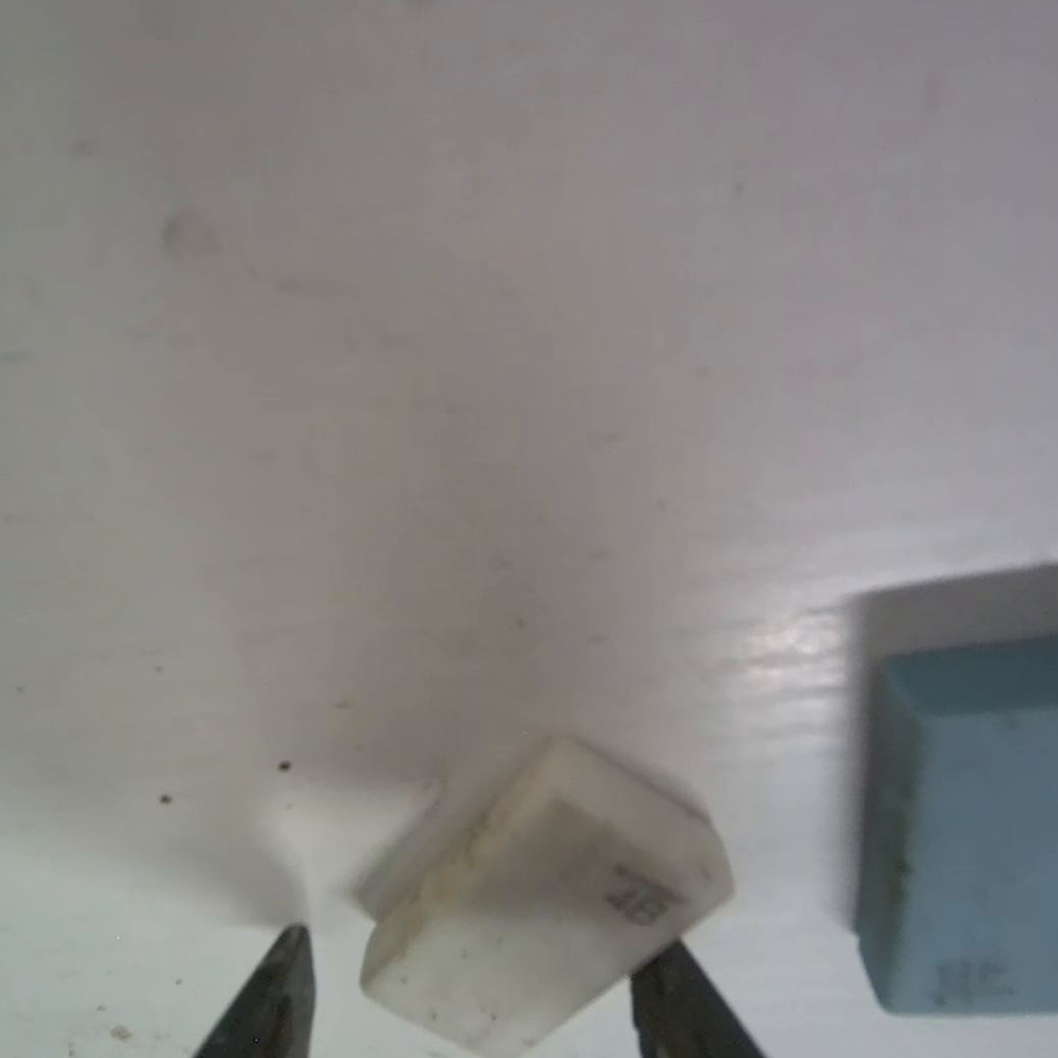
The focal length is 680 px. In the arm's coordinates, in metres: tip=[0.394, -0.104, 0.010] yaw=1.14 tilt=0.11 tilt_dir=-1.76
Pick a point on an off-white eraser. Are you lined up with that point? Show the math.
Off-white eraser: at (586, 868)
Going straight down, the gripper lands at: (478, 962)
Gap right in the image ~ 0.013 m
Gap up in the image ~ 0.027 m
Image right, in the arm's axes = (cos(yaw), sin(yaw)) = (cos(1.14), sin(1.14)) = (0.418, 0.909)
Image up, in the arm's axes = (-sin(yaw), cos(yaw)) = (-0.909, 0.418)
Move = gap right * image right + gap up * image up = 0.013 * (0.418, 0.909) + 0.027 * (-0.909, 0.418) = (-0.019, 0.023) m
Target = tip + move = (0.394, -0.104) + (-0.019, 0.023) = (0.375, -0.081) m
Distance to move = sqrt((-0.019)**2 + 0.023**2) = 0.030 m
Lined up (within 0.02 m)? 0.030 >= 0.02, so no
